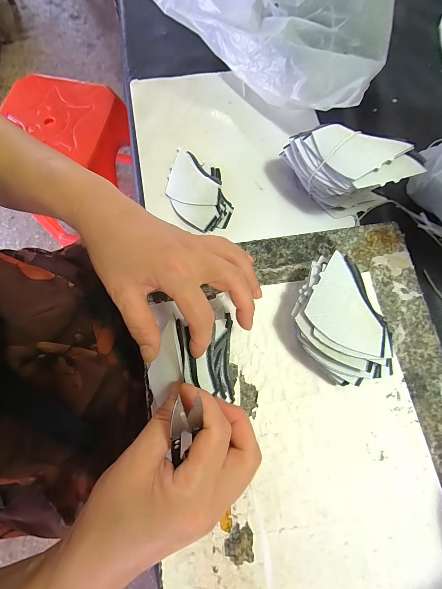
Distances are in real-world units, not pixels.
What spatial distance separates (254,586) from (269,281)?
0.880 ft

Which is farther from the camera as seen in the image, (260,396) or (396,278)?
(396,278)

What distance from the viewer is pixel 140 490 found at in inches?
6.26

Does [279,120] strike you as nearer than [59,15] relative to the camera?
Yes

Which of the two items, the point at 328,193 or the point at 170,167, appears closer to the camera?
the point at 328,193

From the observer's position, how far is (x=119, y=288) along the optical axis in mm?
203

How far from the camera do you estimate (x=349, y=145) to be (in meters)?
0.27

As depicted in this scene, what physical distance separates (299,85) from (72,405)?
0.48 m

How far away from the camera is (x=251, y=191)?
35.5 centimetres

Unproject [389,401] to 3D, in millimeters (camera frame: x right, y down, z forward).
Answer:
(162, 104, 257)

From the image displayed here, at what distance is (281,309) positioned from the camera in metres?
0.28

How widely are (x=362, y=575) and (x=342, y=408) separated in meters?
0.13

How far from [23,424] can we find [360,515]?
0.34 metres

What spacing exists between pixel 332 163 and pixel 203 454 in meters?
0.29

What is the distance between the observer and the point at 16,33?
1490 mm

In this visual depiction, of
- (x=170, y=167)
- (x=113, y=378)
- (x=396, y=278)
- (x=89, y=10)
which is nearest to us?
(x=396, y=278)

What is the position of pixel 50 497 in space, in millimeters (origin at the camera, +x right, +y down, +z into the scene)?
(-210, 249, 329)

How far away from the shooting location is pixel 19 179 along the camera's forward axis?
0.684 feet

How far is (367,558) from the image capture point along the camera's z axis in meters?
0.23

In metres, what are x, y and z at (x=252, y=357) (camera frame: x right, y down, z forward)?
(0.032, 0.064, 0.271)

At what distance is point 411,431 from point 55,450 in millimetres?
374

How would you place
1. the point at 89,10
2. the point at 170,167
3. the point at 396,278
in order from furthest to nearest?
the point at 89,10 > the point at 170,167 > the point at 396,278

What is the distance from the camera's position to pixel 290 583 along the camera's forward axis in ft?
0.73
